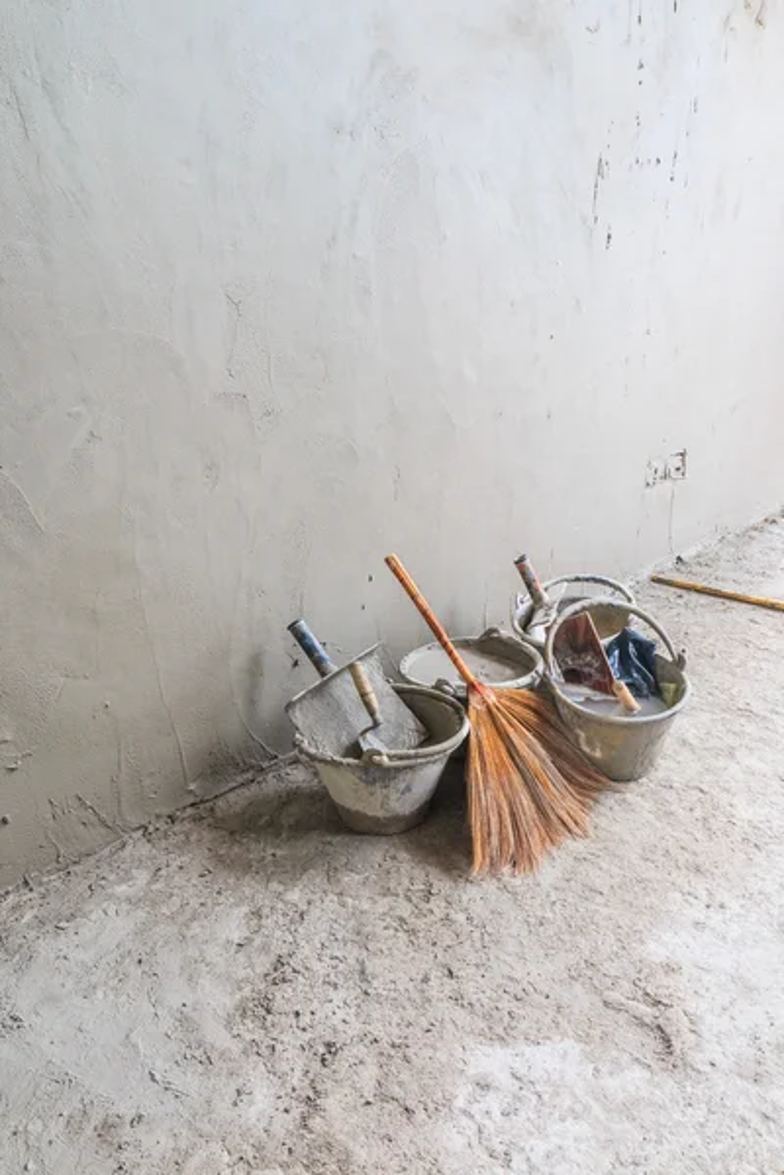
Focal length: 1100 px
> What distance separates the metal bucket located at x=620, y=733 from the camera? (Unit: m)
2.14 metres
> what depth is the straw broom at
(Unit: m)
2.07 metres
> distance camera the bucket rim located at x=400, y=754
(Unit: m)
1.95 metres
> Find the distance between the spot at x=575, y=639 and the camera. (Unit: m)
2.32 metres
